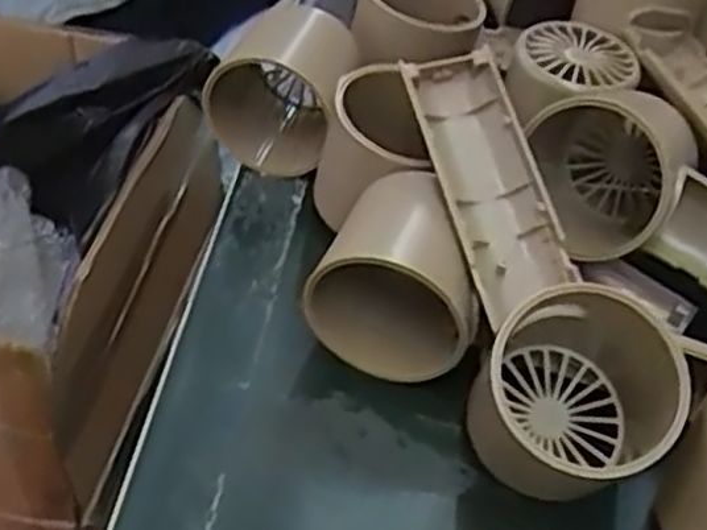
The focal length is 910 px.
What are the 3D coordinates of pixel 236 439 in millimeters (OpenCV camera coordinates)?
(-39, 58, 305)

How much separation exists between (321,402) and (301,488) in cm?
3.3

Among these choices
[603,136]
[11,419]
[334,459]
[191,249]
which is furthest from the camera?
[191,249]

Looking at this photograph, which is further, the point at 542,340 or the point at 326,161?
the point at 326,161

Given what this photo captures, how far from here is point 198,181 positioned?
2.563 ft

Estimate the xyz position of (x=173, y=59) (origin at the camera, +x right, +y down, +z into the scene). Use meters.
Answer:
(-0.147, -0.168, 0.753)

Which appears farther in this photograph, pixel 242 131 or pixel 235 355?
pixel 242 131

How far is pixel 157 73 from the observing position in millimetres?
765

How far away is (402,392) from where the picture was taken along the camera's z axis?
0.324 meters

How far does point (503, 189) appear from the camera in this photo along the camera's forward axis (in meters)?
0.312

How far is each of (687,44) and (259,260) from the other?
0.218 m

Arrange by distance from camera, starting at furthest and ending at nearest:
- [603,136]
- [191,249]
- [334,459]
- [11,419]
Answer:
[191,249] → [11,419] → [603,136] → [334,459]

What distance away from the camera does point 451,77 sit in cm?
33.2

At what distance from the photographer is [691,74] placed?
380mm

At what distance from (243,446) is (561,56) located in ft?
0.697

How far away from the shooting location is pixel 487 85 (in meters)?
0.323

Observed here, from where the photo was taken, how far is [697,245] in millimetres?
328

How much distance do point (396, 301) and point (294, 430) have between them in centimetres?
6.0

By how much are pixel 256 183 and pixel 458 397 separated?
5.27 inches

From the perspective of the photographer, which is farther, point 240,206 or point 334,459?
point 240,206

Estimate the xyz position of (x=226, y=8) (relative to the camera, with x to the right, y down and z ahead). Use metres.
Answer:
(-0.108, -0.218, 0.783)

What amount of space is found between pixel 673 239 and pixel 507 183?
0.226 feet

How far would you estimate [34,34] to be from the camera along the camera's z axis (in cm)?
76.2
